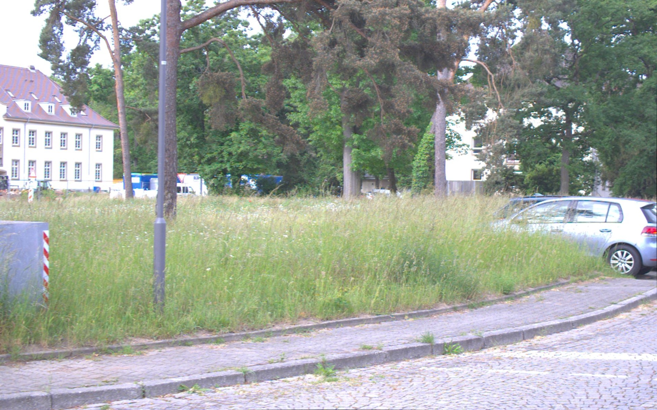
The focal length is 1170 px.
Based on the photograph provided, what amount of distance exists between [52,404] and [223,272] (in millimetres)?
4760

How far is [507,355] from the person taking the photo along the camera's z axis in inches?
467

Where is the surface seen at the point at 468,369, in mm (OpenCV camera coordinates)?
(1292, 1521, 10604)

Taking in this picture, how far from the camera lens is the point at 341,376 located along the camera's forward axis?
10.00 meters

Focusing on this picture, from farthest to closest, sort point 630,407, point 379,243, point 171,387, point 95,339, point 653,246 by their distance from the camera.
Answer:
point 653,246 → point 379,243 → point 95,339 → point 171,387 → point 630,407

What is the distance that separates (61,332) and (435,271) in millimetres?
5687

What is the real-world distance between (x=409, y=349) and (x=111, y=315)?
284 centimetres

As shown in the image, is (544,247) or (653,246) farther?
(653,246)

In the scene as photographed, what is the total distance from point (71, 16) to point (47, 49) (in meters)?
2.87

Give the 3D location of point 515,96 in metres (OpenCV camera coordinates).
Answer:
(11.72, -6.47, 72.68)

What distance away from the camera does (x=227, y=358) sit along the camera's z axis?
10.5 m

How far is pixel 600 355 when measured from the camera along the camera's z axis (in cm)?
1163

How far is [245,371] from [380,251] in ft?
17.3

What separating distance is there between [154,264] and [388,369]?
363 cm

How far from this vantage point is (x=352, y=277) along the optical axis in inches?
540

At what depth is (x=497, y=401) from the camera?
8.77m

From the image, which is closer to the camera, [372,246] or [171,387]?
[171,387]

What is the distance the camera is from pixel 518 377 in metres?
10.1

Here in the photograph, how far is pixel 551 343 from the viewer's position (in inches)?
503

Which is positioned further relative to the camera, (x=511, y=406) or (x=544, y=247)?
(x=544, y=247)

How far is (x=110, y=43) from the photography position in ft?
253

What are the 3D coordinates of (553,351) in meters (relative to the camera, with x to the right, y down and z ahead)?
(2.33, 1.54, 12.04)

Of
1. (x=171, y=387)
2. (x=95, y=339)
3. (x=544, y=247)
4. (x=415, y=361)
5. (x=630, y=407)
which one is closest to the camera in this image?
(x=630, y=407)
